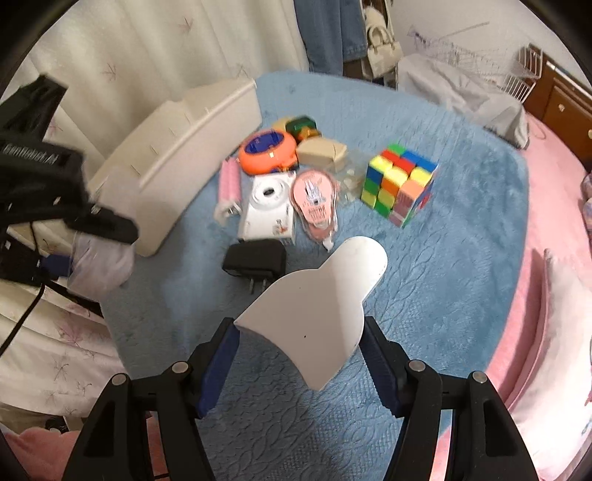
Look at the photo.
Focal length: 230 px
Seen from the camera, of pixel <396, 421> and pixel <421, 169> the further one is pixel <421, 169>.
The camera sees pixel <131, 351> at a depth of 203 mm.
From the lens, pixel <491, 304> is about 158 mm away.
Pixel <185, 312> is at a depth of 212 mm.
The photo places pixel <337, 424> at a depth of 148 mm.
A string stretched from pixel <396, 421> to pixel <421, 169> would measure 215 mm.
